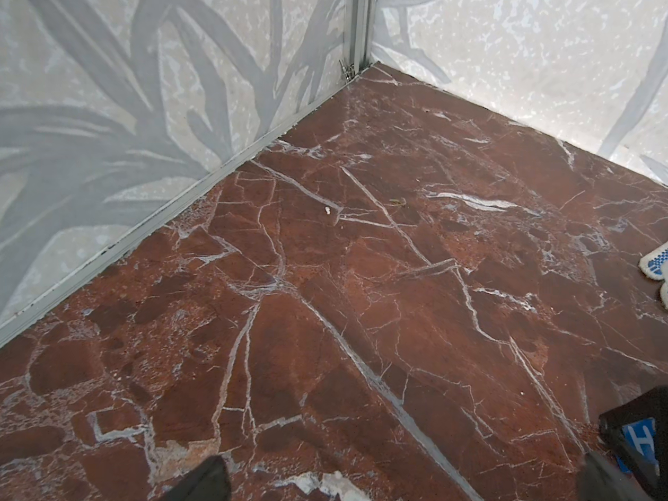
Prompt: Which sits closer to the camera, the spot at (x=538, y=91) or the spot at (x=248, y=272), in this frame?
Response: the spot at (x=248, y=272)

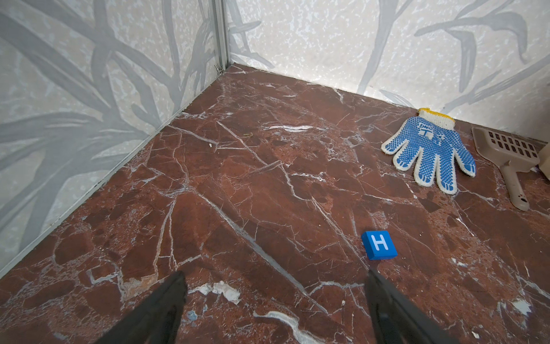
Prompt: Which sits closer to the camera, the spot at (x=297, y=57) or the spot at (x=419, y=23), in this frame?
Response: the spot at (x=419, y=23)

